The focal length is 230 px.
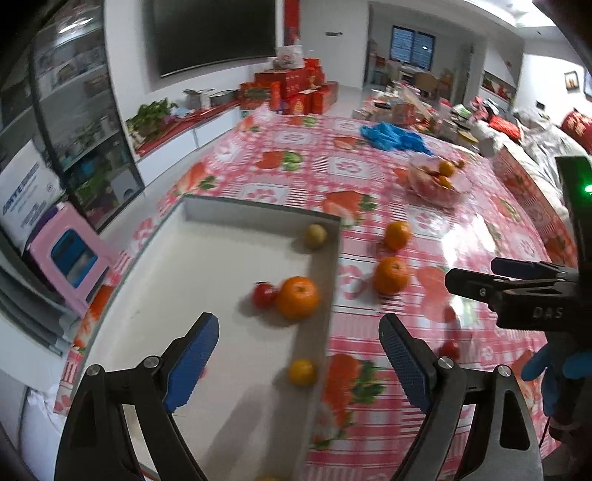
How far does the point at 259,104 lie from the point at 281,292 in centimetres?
204.3

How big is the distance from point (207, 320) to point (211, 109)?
1.97 meters

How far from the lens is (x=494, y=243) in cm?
27.4

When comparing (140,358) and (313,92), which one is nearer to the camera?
(140,358)

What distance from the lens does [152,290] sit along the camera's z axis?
21.4cm

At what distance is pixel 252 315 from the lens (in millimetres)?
203

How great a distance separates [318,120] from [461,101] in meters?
5.50

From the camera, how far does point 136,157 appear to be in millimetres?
1053

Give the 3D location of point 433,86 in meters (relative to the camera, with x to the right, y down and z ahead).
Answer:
(2.860, -3.517, 3.210)

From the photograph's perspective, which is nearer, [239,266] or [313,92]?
[239,266]

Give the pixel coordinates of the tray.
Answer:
(326, 296)

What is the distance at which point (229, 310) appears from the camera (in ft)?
0.67

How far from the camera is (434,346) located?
18.2cm

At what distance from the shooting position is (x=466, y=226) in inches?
11.66

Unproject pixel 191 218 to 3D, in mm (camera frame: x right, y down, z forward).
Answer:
(-145, -47, 284)

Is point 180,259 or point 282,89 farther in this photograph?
point 282,89

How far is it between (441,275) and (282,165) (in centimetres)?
30.9

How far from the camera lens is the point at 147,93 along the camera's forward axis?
1.08m
